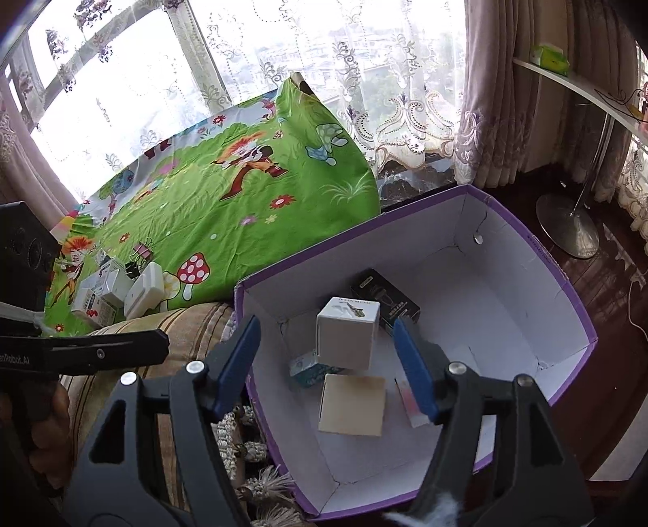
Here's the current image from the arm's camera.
Which lies at a shorter distance from the camera: the green sheet near 227,211 or the surface at 479,65?
The nearer one is the green sheet near 227,211.
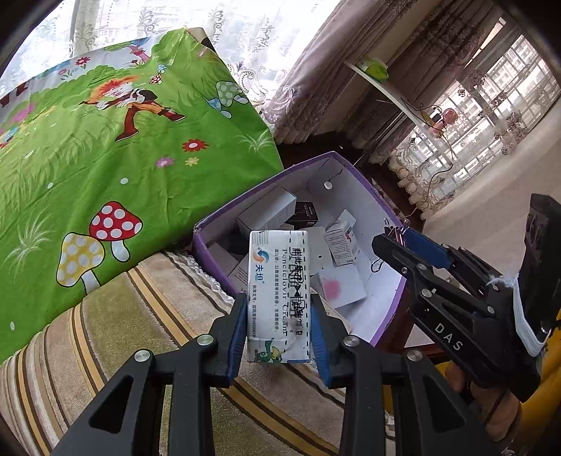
Which lies at a shorter distance from the camera: the surface at 257,225 or the striped beige cushion near 123,333?
The nearer one is the striped beige cushion near 123,333.
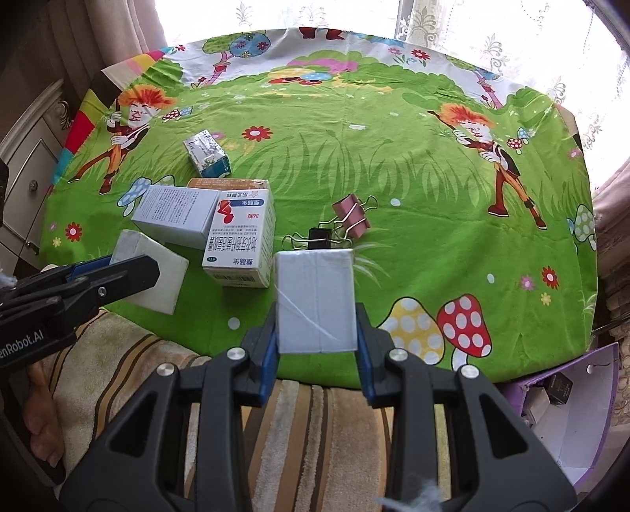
Which lies at a shorter distance from the camera: the black binder clip near 319,238 or the surface at 200,89?
The nearer one is the black binder clip near 319,238.
